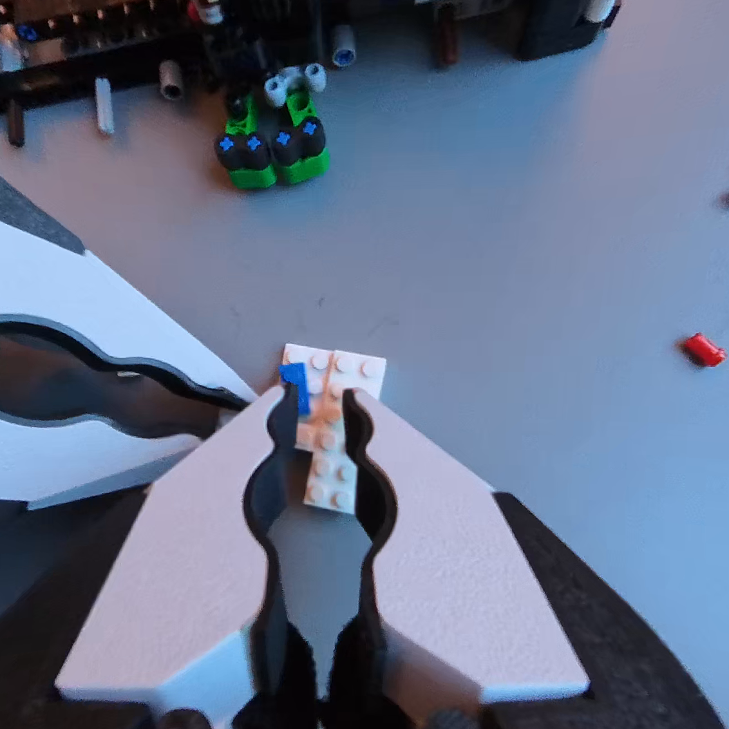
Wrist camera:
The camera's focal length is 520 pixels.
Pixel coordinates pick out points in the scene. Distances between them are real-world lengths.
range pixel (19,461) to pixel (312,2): 13.5 cm
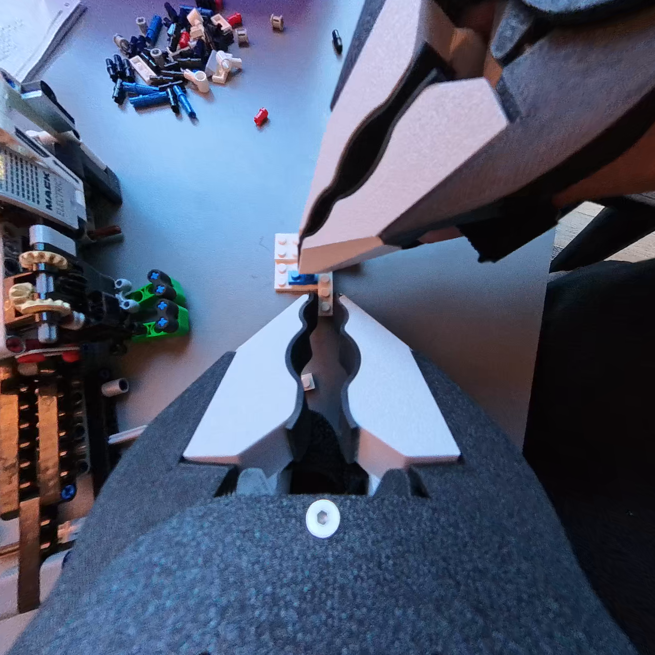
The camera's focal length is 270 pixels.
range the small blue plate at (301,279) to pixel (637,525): 17.4 cm
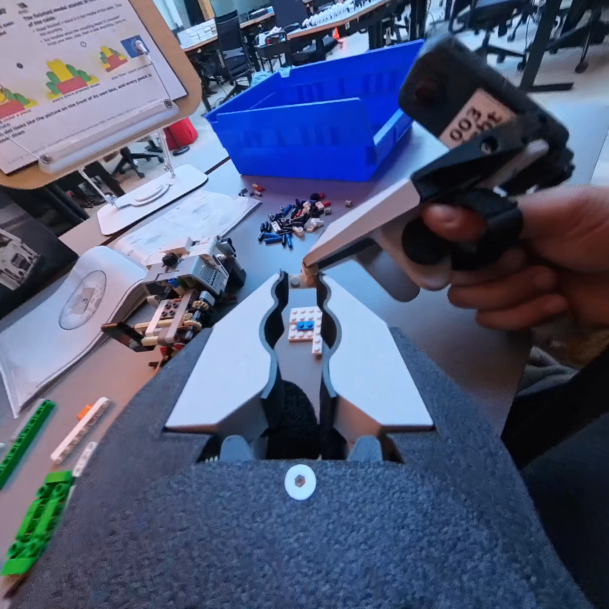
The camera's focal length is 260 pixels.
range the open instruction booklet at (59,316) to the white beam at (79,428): 20.2 cm
